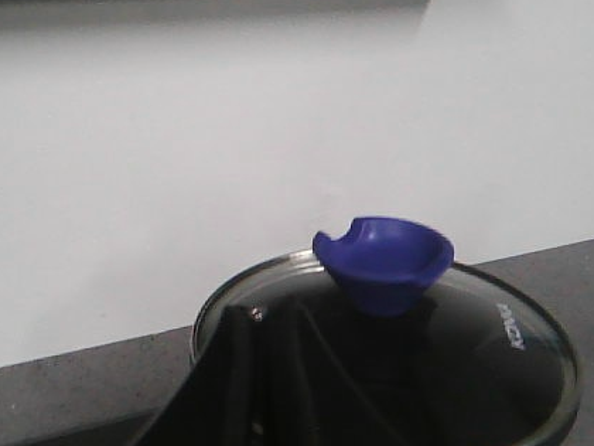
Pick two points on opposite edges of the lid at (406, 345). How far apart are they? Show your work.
Physical span: about 17.0 cm
Edges: (249, 270), (569, 424)
Apparent span = sqrt((569 - 249)^2 + (424 - 270)^2) = 355 px
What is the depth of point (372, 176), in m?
0.604
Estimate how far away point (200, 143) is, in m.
0.535
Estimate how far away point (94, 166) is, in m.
0.508
